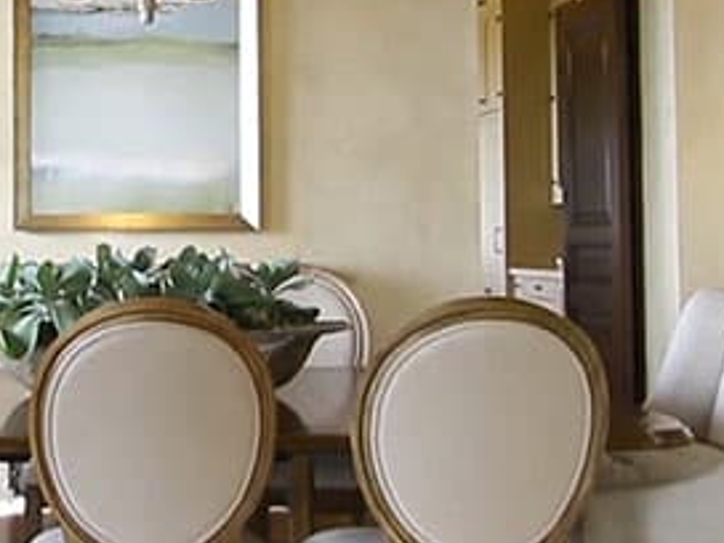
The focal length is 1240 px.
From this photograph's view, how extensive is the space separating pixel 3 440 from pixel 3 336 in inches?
9.5

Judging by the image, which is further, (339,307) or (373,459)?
(339,307)

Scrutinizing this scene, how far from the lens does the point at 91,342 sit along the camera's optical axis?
219cm

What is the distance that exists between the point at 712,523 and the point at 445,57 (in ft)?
10.3

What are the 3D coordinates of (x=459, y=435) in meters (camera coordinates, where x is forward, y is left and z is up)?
(2.35, -0.16, -0.29)

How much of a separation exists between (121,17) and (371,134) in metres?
1.25

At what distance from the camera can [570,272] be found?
6.76 meters

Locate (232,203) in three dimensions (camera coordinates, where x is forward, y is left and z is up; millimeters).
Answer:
(5569, 586, 305)

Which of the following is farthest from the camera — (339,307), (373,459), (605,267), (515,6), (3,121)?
(515,6)

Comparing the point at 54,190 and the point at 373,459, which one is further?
the point at 54,190

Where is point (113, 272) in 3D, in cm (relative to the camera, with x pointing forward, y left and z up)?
(271, 55, 0)

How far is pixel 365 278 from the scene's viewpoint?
568 centimetres

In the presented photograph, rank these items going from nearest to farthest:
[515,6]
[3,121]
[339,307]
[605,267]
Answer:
[339,307], [3,121], [605,267], [515,6]

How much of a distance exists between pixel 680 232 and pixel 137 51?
8.54ft

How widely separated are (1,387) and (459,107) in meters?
3.03

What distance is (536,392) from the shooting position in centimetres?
237

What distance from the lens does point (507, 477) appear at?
2379 millimetres

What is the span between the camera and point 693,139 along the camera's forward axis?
603cm

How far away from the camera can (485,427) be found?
235cm

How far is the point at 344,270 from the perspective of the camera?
18.6 ft

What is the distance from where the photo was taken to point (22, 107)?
5.36 metres

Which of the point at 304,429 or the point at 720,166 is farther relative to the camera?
the point at 720,166

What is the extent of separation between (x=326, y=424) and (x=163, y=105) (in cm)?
312
